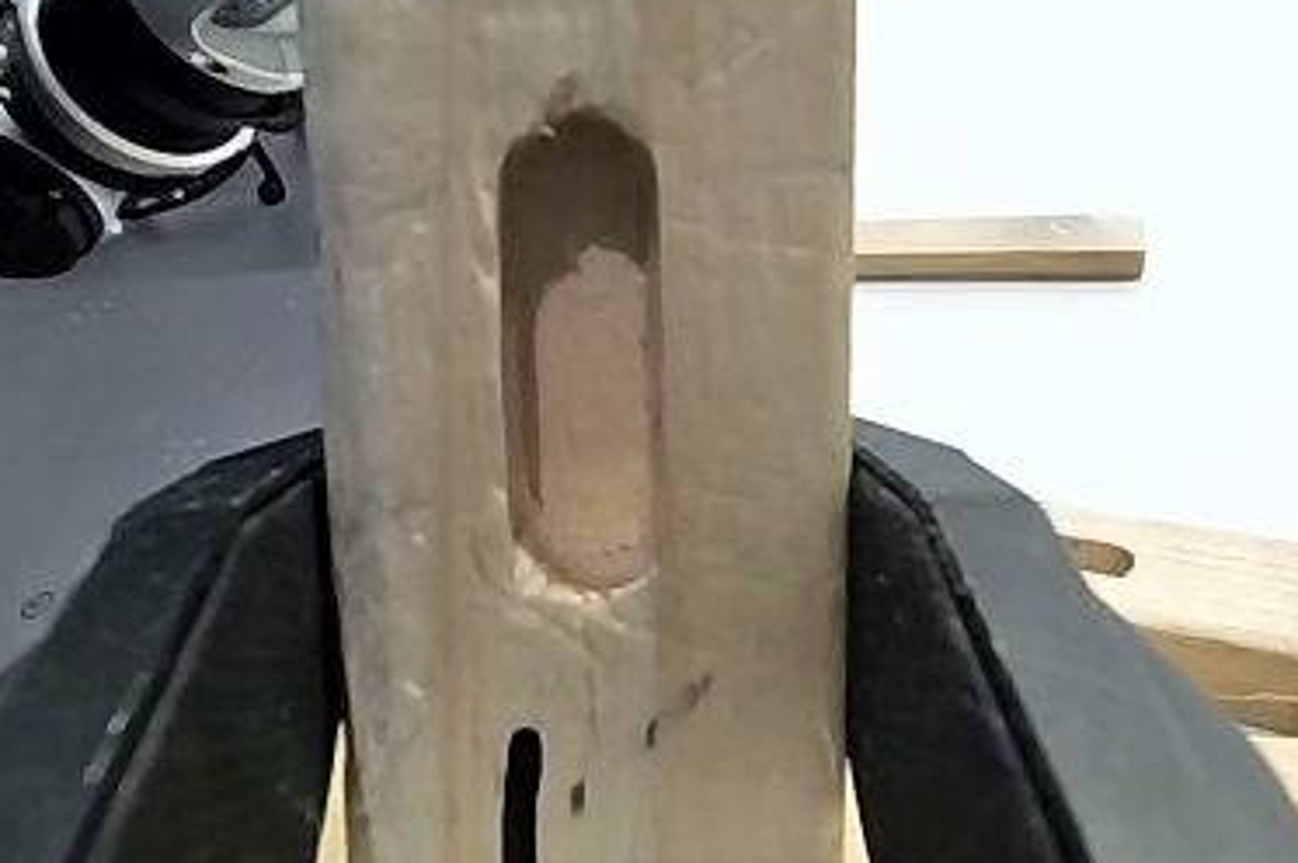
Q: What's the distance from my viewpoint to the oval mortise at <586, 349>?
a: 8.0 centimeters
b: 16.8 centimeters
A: a
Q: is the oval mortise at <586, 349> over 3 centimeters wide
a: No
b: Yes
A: a
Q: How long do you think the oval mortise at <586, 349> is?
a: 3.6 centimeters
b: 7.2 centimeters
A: a
